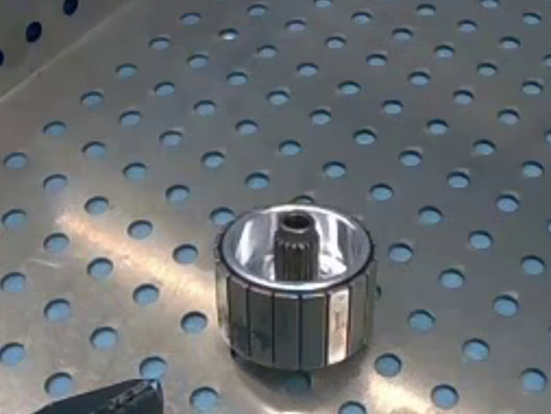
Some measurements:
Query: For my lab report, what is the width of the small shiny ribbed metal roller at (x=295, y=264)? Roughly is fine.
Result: 0.04 meters
